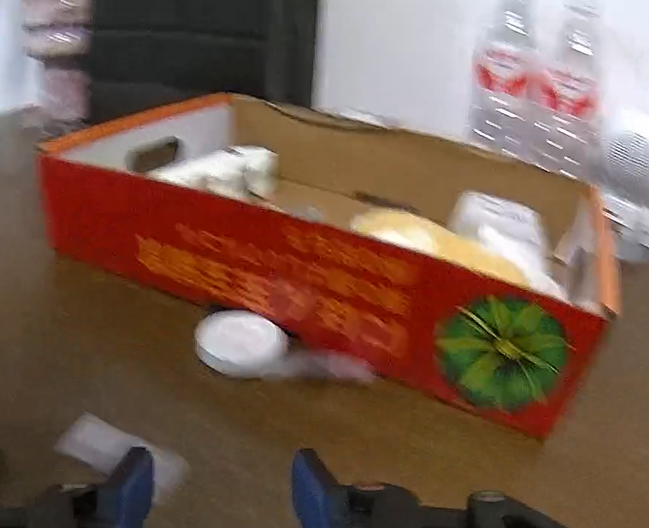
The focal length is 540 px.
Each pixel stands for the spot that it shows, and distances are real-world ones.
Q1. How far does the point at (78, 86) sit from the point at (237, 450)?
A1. 593 millimeters

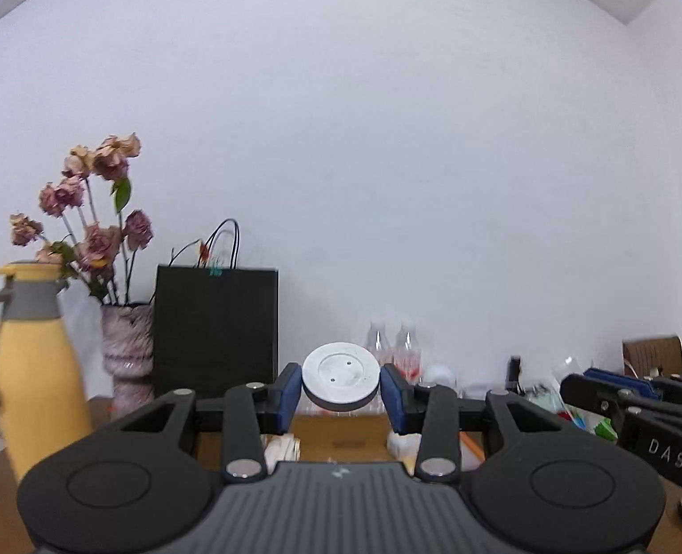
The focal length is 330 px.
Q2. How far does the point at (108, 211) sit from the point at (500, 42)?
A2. 1259 millimeters

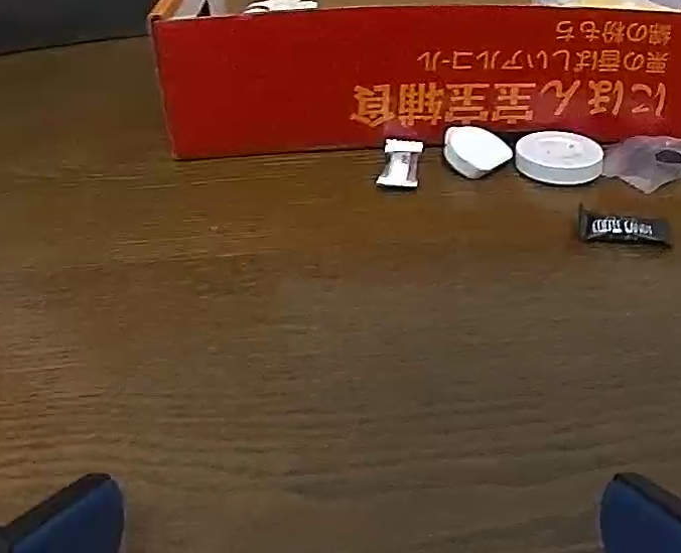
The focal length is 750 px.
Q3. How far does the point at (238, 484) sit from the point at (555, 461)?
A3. 85 millimeters

